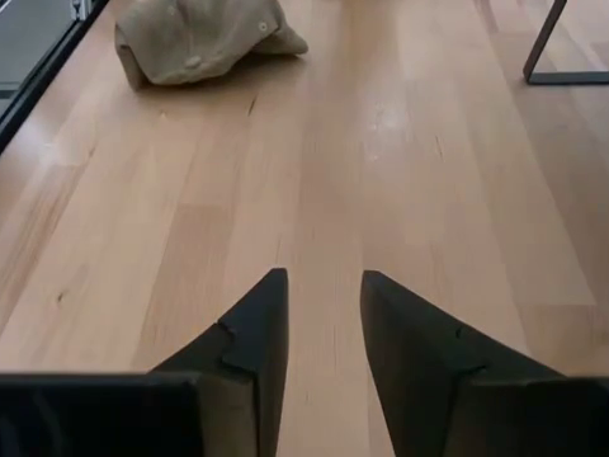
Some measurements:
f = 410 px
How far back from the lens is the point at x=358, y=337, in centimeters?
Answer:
24.7 centimetres
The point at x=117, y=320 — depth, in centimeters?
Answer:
25.8 centimetres
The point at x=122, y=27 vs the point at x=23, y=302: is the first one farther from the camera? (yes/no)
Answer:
yes
